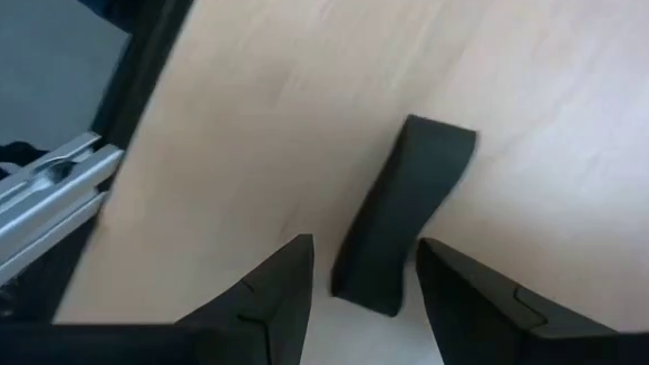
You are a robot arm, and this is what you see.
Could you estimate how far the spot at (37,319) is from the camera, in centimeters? About 14 centimeters from the camera.
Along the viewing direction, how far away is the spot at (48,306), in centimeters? I'd say 14 centimeters.
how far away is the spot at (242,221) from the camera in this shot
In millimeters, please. It's 125 millimeters away.
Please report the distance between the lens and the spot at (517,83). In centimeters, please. 10 centimeters or so.
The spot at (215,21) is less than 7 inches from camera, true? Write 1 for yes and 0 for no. 1
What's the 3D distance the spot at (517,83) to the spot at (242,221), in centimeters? Roughly 10 centimeters in a straight line.
